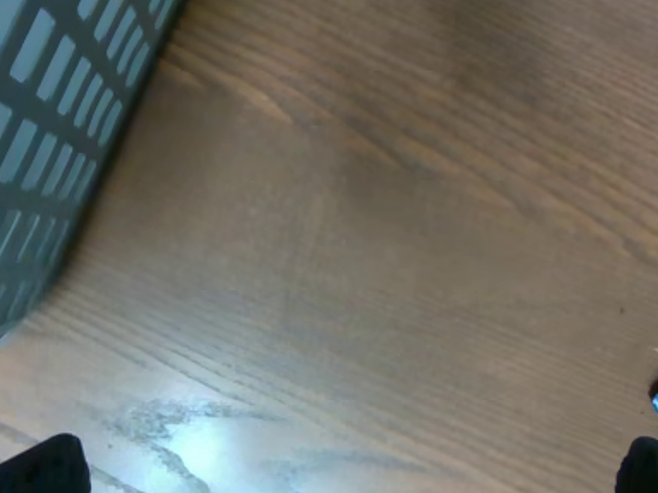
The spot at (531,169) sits 37.9cm from the camera.
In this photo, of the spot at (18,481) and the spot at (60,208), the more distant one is the spot at (60,208).
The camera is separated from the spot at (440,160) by 37.6cm.
